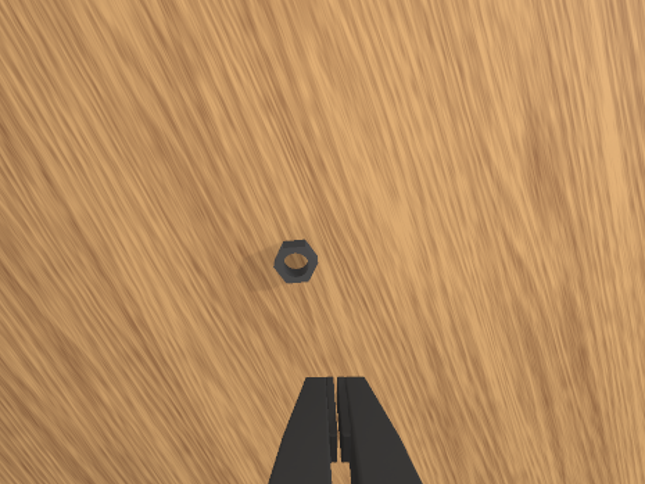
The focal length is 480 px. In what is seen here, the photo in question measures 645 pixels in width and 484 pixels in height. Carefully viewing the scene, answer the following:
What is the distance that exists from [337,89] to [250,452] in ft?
0.712

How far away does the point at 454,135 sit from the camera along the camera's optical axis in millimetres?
229

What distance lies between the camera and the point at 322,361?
27.2cm

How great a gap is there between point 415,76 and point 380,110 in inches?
0.83

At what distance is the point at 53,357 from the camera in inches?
10.43

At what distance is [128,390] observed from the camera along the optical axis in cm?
27.5

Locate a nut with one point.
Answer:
[290,272]

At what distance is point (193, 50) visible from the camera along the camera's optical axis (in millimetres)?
212

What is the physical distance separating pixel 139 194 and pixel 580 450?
302 millimetres

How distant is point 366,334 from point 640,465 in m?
0.206

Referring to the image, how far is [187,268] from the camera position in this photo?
249 millimetres

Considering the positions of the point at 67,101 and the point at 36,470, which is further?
the point at 36,470

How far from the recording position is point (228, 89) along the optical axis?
8.59 inches

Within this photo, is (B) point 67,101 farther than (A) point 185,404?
No

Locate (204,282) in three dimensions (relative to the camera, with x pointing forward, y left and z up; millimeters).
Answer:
(252, 61, -21)

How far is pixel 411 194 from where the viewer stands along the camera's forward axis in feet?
0.784

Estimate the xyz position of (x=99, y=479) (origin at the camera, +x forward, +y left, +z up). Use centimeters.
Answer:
(29.7, 13.7, -14.5)
